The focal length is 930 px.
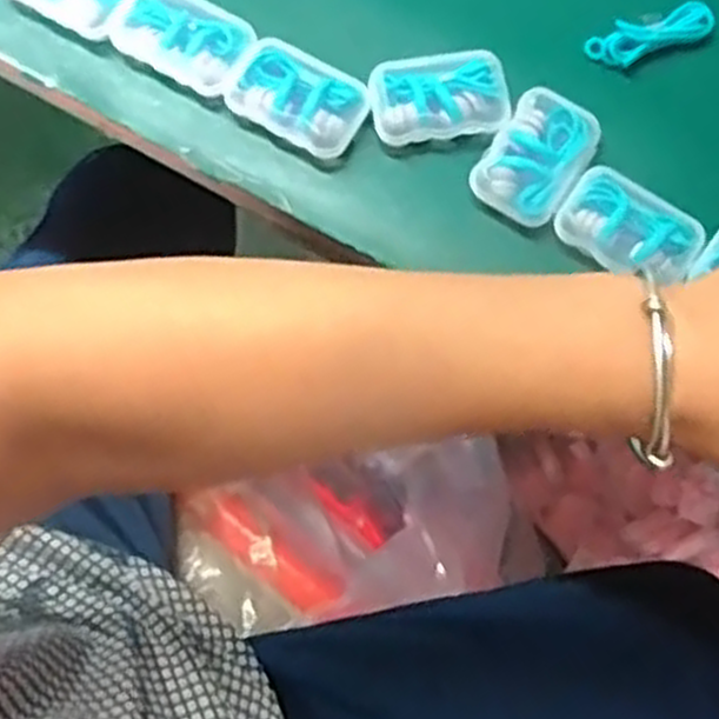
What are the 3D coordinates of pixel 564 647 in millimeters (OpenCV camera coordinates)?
(114, 158, 525)

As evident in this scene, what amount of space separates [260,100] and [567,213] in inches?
5.23

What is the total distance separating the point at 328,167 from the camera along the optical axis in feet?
1.266

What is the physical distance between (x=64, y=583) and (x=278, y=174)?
0.664 feet

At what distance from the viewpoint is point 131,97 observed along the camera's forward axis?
1.289 ft

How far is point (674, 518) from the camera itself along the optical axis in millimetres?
915

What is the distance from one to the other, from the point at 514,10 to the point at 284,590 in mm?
365

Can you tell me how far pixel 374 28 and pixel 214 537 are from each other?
1.051 feet

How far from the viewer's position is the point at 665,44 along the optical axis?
0.385m

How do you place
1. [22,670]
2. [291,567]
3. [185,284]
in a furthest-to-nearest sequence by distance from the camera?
[291,567] → [22,670] → [185,284]

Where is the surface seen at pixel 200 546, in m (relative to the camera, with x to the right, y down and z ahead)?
(-0.094, 0.110, 0.578)

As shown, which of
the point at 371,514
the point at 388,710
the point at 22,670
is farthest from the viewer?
the point at 371,514

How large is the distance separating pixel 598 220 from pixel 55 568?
0.280 m

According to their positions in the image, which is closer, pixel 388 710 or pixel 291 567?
pixel 388 710

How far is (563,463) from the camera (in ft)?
3.120

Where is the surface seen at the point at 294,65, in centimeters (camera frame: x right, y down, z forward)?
(-2.7, -12.2, 37.9)

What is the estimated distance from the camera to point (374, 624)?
0.544 metres

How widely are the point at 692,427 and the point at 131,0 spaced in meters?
0.281

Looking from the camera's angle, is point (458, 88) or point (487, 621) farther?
point (487, 621)

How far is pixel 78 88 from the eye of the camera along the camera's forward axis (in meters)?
0.393

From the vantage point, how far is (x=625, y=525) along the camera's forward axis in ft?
3.061

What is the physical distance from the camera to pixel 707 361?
0.913 ft

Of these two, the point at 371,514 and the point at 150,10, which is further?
the point at 371,514
